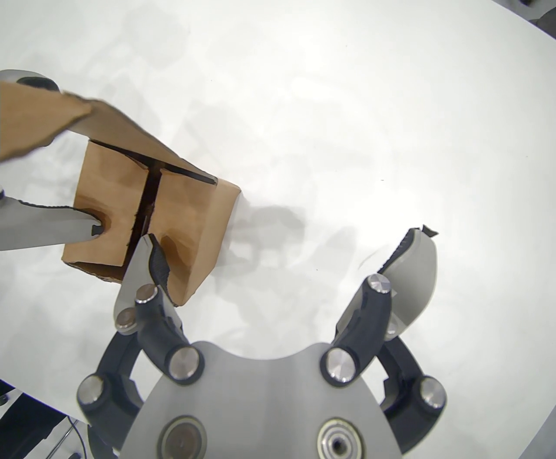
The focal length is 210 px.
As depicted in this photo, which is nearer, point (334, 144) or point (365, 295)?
point (365, 295)

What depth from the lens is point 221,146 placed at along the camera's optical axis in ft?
0.642

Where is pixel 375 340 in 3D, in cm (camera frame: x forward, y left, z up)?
(6.6, -3.5, -4.1)

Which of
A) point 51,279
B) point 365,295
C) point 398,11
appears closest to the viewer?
point 365,295

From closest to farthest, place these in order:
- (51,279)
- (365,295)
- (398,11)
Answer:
(365,295) → (398,11) → (51,279)

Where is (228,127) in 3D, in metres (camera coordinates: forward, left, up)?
(0.194, 0.040, 0.084)

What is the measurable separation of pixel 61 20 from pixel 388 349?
38.3 centimetres

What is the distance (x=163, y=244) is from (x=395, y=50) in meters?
0.255

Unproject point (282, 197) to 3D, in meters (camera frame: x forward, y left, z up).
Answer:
(0.198, -0.010, 0.019)

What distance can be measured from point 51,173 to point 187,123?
0.152 metres

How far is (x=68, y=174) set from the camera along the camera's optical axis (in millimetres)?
200

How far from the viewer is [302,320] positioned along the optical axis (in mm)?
207

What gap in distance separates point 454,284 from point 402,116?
177mm

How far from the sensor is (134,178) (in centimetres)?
12.6

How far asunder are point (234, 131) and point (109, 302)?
217 mm

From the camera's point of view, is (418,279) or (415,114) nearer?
(418,279)

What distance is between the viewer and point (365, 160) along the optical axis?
0.634 feet

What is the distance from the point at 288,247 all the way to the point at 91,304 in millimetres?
218

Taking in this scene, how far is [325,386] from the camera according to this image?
0.172 ft

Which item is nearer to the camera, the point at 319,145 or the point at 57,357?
the point at 319,145

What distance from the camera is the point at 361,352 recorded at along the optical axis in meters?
0.063

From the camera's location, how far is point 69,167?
19.9 cm

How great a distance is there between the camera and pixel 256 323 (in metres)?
0.208
